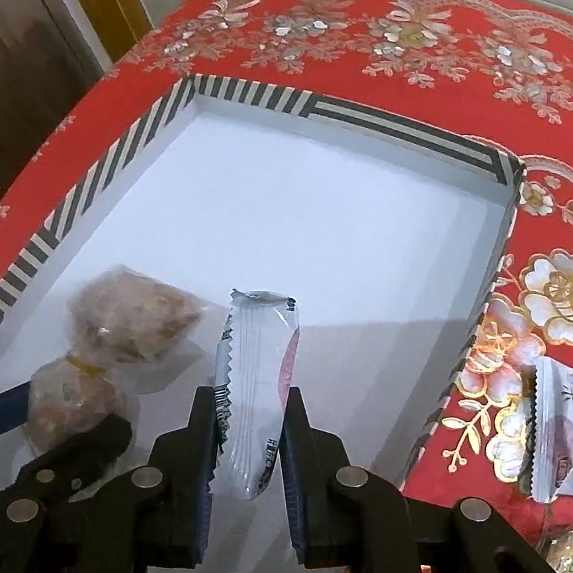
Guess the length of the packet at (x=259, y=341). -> ~5.5 cm.
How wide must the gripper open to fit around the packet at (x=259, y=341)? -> ~1.9 cm.
